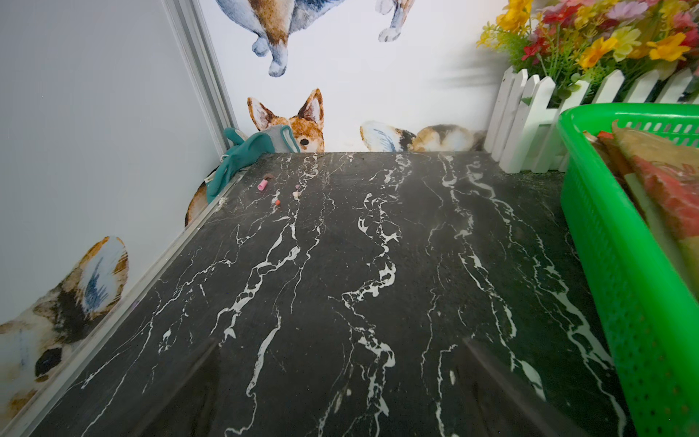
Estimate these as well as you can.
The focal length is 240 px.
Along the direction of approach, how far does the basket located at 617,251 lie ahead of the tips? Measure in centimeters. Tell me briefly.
Still 5.3 cm.
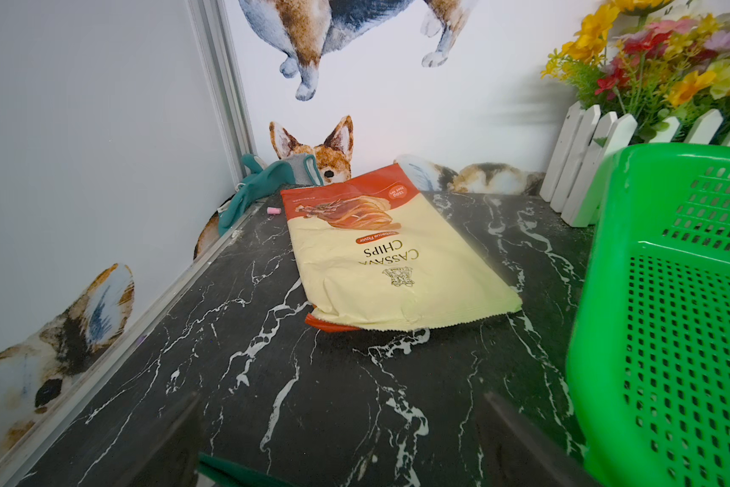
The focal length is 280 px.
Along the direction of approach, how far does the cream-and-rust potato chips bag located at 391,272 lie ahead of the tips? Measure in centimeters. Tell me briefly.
Still 18.2 cm.
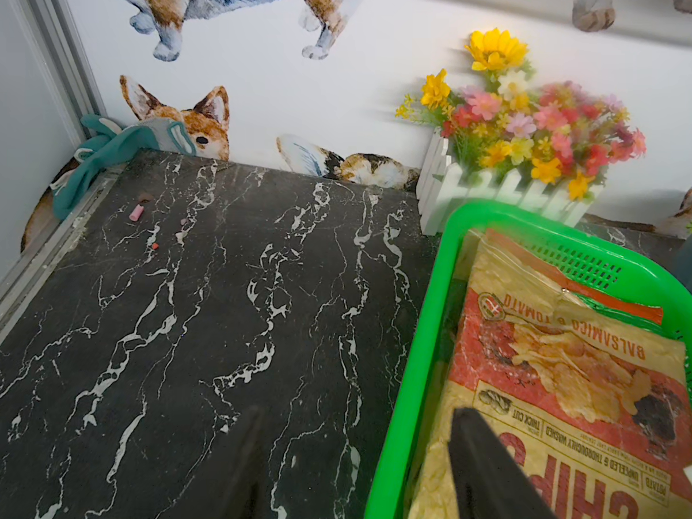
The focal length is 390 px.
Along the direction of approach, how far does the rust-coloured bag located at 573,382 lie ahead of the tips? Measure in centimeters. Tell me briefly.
Still 16.6 cm.
